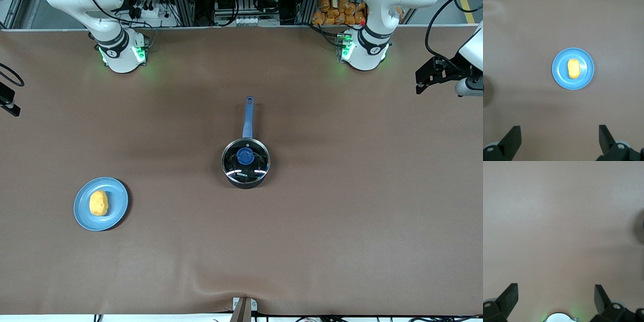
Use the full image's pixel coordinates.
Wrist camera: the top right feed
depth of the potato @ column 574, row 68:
59.4cm.
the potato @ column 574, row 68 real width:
5.4cm.
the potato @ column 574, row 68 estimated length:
8.9cm.
